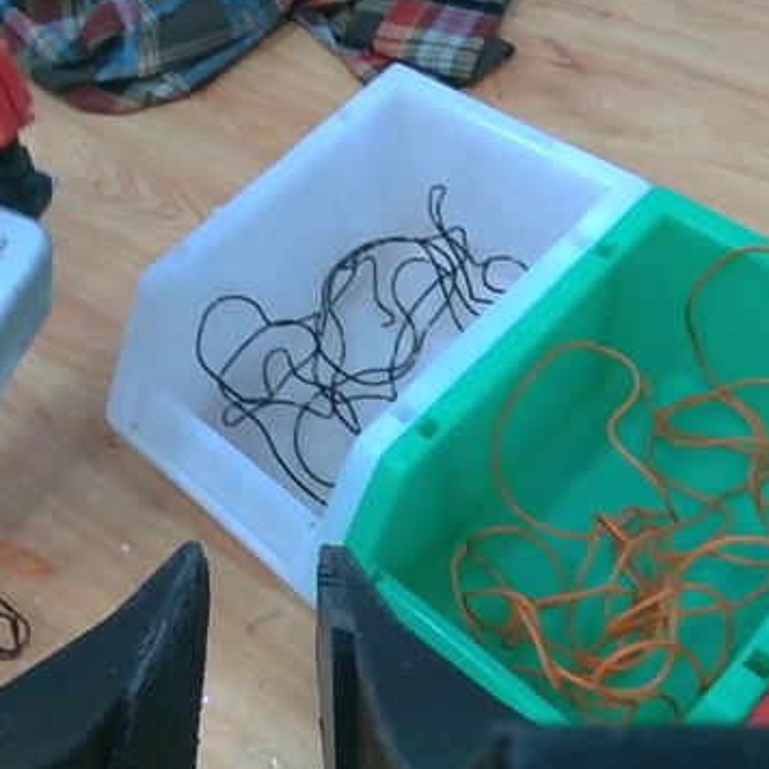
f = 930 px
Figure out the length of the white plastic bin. 7.2 inches.
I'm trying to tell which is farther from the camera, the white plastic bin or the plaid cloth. The plaid cloth.
